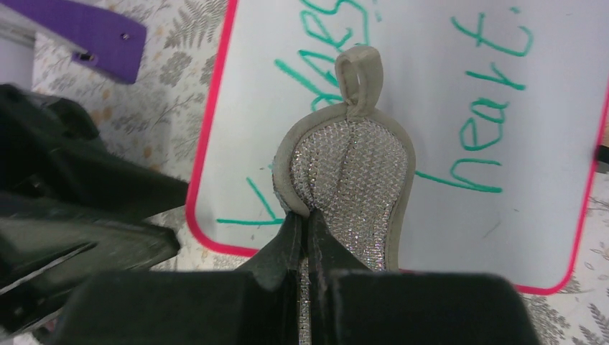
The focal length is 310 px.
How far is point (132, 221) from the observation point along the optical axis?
0.486 ft

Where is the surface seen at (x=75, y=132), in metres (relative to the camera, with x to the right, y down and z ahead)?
(-0.266, -0.050, 0.352)

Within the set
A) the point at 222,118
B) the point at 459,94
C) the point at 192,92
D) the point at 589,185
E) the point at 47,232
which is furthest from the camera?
the point at 192,92

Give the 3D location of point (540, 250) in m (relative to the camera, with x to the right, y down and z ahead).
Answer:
(0.183, 0.058, 0.241)

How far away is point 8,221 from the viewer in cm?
12.8

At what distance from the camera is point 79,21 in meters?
0.46

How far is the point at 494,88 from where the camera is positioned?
0.729 feet

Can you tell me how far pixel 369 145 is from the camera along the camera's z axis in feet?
0.43

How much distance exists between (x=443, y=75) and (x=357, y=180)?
0.426 feet

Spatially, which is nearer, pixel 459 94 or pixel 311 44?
pixel 311 44

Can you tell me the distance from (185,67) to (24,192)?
14.67 inches

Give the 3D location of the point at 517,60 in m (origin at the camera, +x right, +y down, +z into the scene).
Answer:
(0.154, -0.085, 0.226)

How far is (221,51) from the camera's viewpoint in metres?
0.18

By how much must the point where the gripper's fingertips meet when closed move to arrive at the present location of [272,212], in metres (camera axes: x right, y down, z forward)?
(-0.020, 0.004, 0.039)

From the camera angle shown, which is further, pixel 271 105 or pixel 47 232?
pixel 271 105

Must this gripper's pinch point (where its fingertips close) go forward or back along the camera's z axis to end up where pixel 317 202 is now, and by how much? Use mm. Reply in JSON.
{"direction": "back", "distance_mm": 20}

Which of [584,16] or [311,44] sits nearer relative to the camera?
[311,44]

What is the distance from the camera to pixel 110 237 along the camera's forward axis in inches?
5.65

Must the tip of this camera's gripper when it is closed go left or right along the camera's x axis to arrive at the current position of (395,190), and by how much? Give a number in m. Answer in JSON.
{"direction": "right", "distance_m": 0.039}

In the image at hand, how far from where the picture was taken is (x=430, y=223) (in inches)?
8.51

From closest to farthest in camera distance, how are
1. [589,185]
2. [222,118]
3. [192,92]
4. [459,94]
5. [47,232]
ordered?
1. [47,232]
2. [222,118]
3. [459,94]
4. [589,185]
5. [192,92]

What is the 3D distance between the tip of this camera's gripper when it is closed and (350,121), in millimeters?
49

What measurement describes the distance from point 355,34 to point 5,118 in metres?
0.20

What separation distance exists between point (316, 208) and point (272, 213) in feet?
0.21

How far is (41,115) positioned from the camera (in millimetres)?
177

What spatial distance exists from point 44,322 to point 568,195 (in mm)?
352

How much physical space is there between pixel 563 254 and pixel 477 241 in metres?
0.09
